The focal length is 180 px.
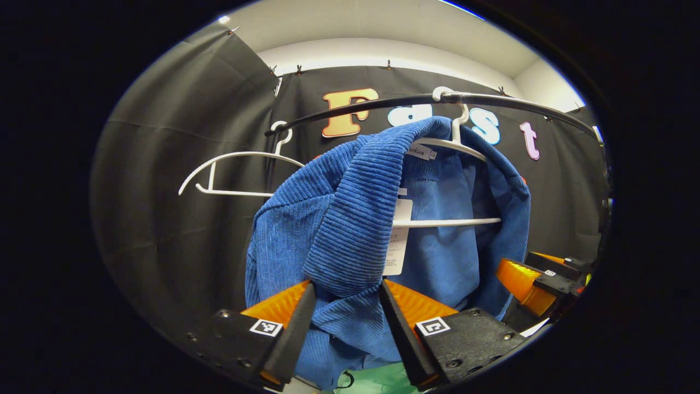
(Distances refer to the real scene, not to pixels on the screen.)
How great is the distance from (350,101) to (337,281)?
849 mm

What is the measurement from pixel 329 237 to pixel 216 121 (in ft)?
2.329

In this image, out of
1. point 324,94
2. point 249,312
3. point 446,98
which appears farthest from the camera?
point 324,94

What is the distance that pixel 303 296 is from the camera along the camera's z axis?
0.098m

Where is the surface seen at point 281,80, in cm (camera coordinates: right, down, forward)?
(-42.8, -86.1, 79.9)

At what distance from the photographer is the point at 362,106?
229mm

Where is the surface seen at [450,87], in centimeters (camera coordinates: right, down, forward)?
(54.5, -68.3, 62.6)

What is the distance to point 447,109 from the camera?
0.630 meters

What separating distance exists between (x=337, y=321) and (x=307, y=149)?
2.458ft

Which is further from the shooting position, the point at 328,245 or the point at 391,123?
the point at 391,123

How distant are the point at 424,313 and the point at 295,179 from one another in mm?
143

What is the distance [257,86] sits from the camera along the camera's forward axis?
626 millimetres

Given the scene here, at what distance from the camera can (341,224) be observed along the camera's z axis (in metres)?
0.118

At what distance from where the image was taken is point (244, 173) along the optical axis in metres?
0.649

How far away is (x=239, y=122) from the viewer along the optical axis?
58.7 centimetres

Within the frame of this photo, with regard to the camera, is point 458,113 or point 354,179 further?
point 458,113

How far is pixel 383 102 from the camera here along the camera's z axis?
0.210 metres

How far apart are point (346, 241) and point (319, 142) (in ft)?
2.308

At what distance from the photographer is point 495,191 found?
0.173 metres

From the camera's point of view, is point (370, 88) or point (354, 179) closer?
point (354, 179)

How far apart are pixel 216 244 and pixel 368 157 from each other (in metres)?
0.693

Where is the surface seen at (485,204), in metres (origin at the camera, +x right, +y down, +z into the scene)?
(0.190, 0.007, 0.190)

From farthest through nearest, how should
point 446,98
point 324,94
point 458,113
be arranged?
point 324,94, point 458,113, point 446,98
